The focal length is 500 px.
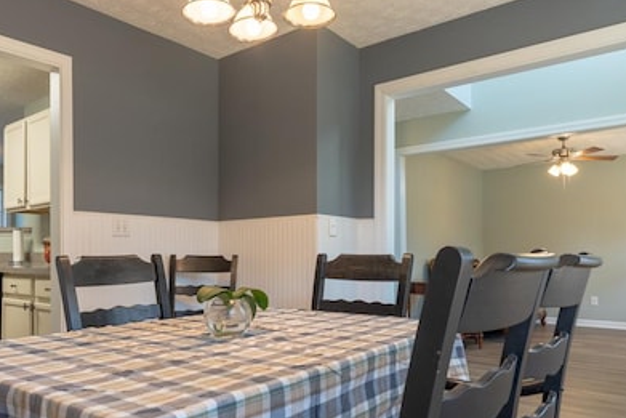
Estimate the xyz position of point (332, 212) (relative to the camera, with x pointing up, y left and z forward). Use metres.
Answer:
(-0.03, -0.12, 3.29)

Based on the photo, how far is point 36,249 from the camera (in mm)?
4573

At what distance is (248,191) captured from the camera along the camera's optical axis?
11.6 feet

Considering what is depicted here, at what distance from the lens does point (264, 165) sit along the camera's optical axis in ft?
11.3

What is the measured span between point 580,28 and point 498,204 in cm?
584

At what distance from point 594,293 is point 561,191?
156 cm

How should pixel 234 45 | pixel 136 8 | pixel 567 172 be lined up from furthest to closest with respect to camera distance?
pixel 567 172, pixel 234 45, pixel 136 8

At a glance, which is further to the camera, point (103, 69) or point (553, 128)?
point (553, 128)

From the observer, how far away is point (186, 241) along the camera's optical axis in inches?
135

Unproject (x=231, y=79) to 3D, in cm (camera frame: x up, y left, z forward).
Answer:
(94, 60, 367)

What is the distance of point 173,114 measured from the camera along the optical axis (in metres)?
3.40

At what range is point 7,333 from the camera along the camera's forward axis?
11.4 feet

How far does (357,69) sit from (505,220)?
5.53 meters

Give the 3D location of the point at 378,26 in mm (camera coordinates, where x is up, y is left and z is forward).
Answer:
(1144, -404, 3265)

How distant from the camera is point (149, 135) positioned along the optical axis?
3232mm

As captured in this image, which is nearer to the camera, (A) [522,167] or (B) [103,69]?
(B) [103,69]

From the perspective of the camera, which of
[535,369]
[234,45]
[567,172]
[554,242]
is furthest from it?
[554,242]

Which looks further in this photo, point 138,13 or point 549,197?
point 549,197

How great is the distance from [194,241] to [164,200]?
0.38 meters

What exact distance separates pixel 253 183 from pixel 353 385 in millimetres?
2503

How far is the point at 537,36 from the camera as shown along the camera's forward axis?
9.56 ft

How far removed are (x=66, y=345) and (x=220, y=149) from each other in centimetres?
262

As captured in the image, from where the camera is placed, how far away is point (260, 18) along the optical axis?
1732mm
